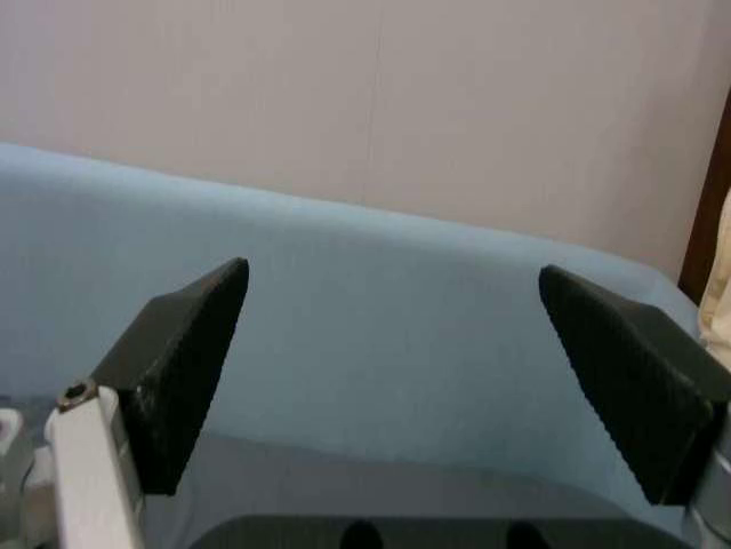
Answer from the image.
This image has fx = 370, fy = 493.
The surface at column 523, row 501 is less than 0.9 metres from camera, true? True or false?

true

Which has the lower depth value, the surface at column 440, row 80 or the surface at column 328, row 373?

surface at column 328, row 373

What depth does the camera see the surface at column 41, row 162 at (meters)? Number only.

0.409

